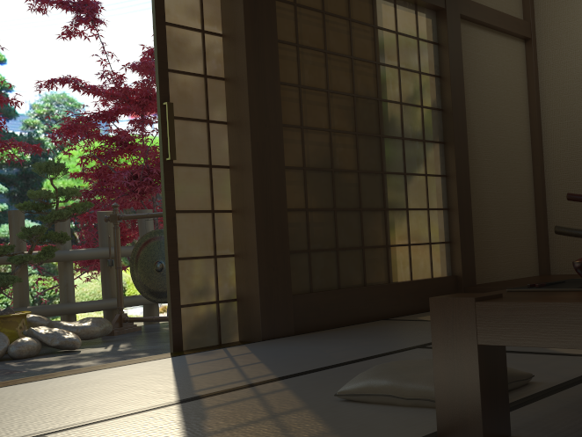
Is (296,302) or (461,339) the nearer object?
(461,339)

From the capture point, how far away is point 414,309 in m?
5.34

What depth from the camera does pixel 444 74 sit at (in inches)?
229

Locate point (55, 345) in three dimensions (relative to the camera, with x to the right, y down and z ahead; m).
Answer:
(-1.53, 0.83, 5.20)

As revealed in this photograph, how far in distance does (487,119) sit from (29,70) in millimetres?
6329

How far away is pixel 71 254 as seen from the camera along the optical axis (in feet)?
21.3

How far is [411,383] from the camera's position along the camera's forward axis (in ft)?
7.59

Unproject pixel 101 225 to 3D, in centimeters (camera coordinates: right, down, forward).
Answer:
(-162, 6, 685)

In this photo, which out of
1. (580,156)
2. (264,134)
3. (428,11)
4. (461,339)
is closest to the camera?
(461,339)

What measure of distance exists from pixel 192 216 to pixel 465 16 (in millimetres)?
3022

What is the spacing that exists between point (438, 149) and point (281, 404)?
3.66m

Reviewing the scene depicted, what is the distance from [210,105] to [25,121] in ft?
21.0

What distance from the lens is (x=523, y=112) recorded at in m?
6.71

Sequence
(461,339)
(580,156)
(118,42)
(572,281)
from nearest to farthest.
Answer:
(461,339) → (572,281) → (580,156) → (118,42)

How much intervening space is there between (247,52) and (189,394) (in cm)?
220

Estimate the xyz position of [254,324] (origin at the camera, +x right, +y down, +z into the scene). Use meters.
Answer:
(-0.20, 0.59, 4.30)

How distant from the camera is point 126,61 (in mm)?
10759

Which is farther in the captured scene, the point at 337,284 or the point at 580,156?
the point at 580,156

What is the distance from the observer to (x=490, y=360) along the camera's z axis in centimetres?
182

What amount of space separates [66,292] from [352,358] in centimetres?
380

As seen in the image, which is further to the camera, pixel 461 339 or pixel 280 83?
pixel 280 83

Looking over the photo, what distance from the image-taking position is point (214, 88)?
14.5 ft

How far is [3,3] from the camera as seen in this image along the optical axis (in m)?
10.0
